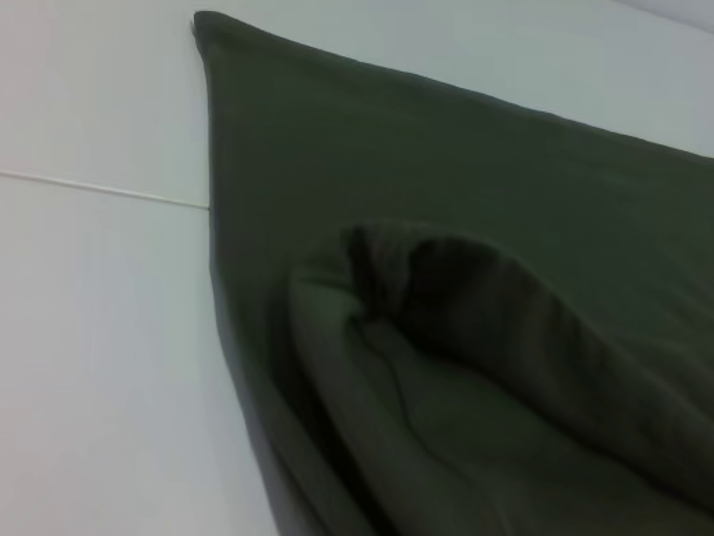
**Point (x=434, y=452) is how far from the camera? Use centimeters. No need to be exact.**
The depth is 25 centimeters.

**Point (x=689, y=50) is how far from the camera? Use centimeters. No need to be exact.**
The depth is 88 centimeters.

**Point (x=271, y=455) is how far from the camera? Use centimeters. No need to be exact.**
The depth is 23 centimeters.

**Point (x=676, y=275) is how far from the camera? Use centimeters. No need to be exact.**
The depth is 42 centimeters.

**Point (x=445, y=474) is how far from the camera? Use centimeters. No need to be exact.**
The depth is 24 centimeters.

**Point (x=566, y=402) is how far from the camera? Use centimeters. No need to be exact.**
The depth is 28 centimeters.

